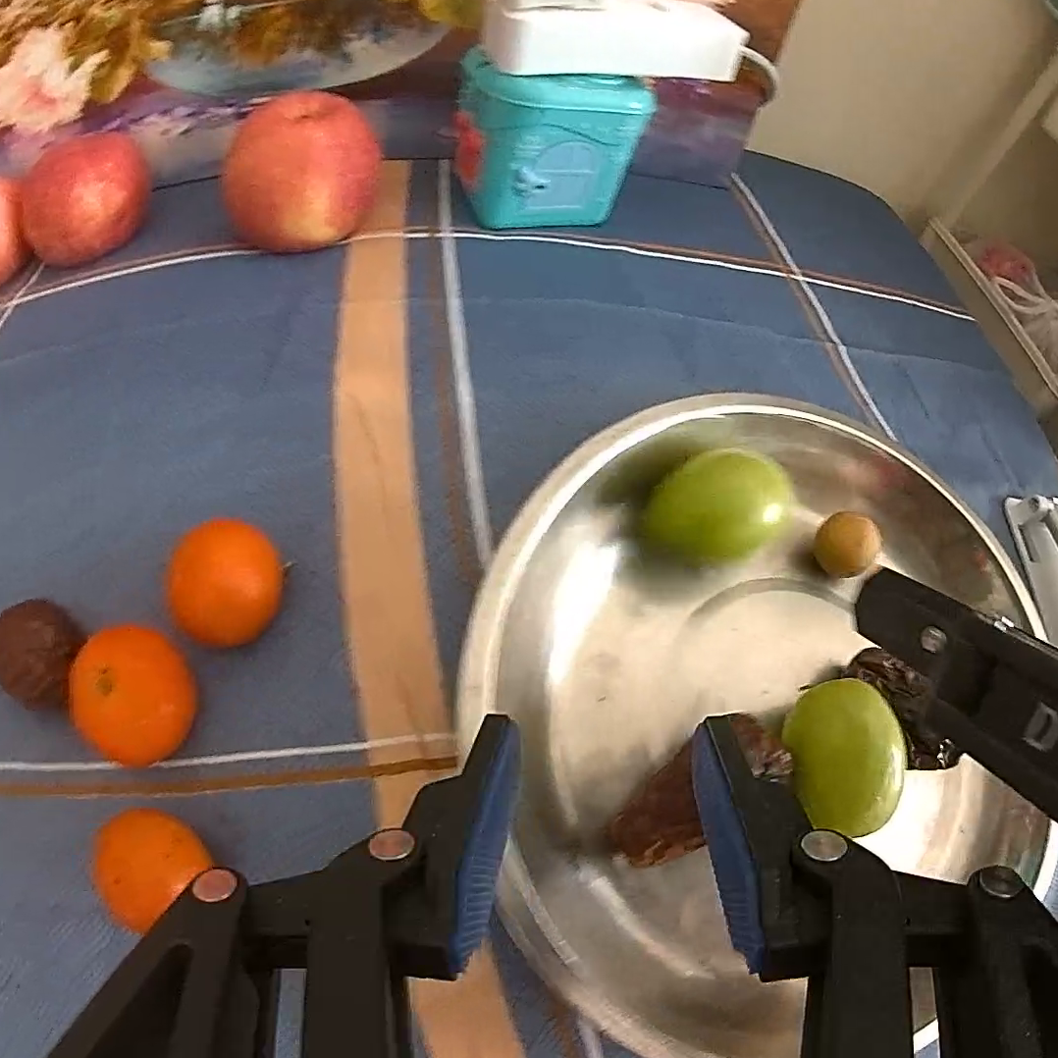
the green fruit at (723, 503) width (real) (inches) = 1.5
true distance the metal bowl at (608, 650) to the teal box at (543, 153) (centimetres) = 21.2
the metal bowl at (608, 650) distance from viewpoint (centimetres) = 18.4
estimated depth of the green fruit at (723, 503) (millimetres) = 182
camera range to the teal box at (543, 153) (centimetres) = 21.8
